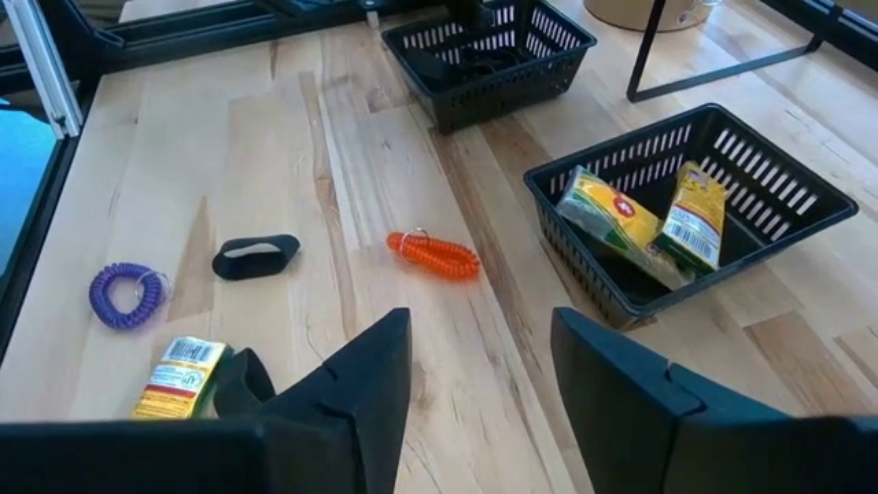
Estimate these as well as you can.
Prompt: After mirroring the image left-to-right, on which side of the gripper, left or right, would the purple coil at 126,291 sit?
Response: right

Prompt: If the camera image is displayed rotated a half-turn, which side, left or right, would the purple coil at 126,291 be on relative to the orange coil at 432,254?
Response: right

